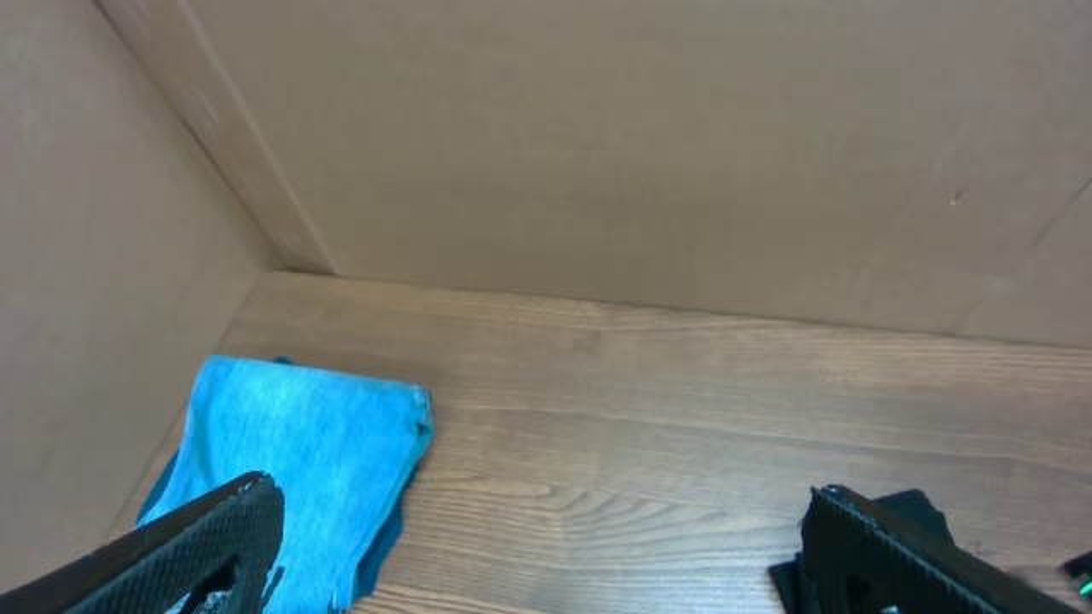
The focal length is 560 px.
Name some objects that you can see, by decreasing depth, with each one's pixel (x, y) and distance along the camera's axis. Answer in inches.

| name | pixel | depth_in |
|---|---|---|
| blue cloth | [342, 451] | 21.6 |
| blue cloth | [367, 572] | 21.1 |

